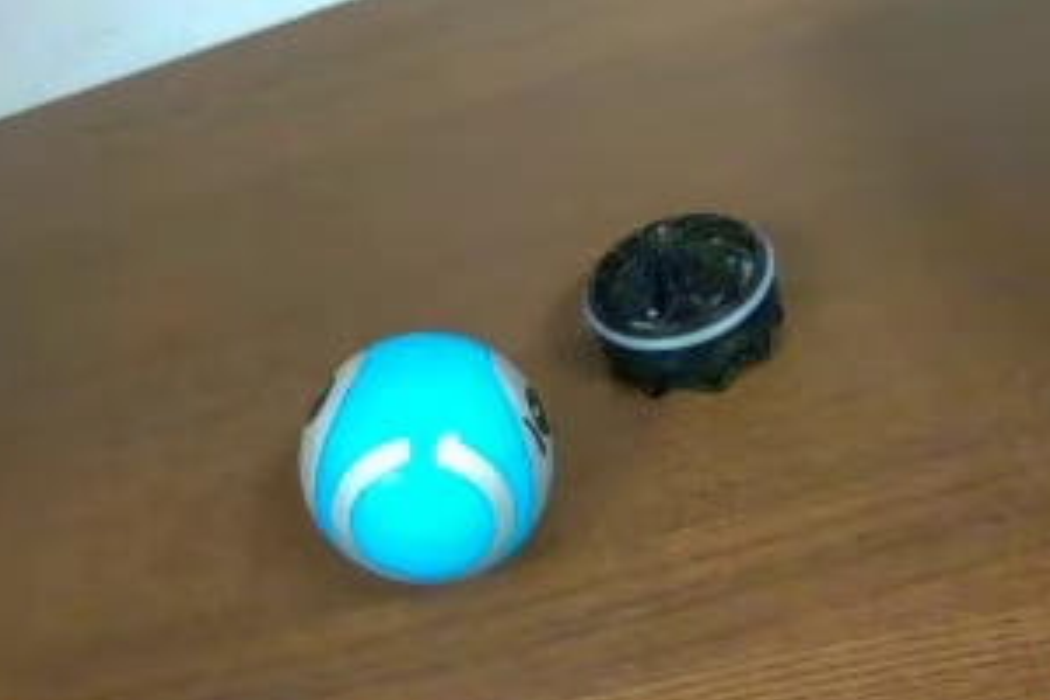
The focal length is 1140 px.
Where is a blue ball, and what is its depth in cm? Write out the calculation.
Location: (425, 460)
Endpoints: (302, 458), (551, 458)
Span in pixels = 551 - 302 = 249 px
True span ≈ 5.7 cm
Distance = focal length × true span / span in pixels = 1140 × 5.7 / 249 = 26.1 cm
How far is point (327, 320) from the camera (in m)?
0.39
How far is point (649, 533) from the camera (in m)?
0.28
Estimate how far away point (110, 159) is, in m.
0.55
